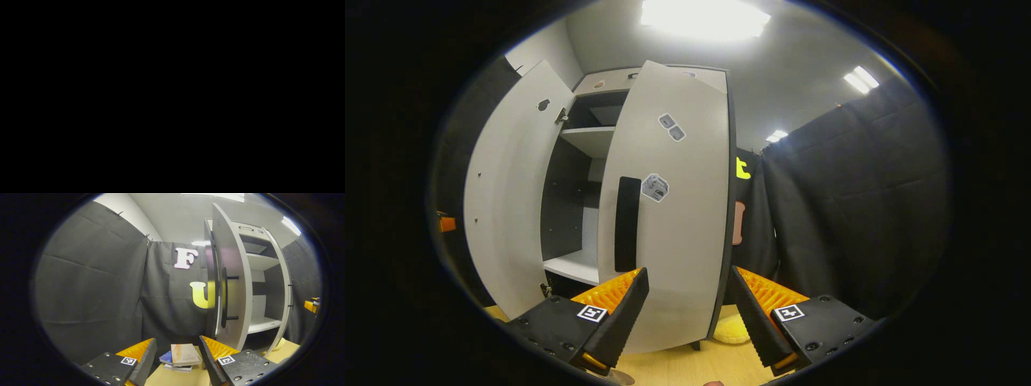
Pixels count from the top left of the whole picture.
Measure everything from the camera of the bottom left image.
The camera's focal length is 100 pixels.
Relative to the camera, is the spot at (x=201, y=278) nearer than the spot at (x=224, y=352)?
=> No.
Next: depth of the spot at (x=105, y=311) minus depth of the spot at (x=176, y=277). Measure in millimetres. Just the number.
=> -467
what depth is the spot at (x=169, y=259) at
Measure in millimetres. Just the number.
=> 1071
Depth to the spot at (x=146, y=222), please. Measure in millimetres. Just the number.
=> 1602
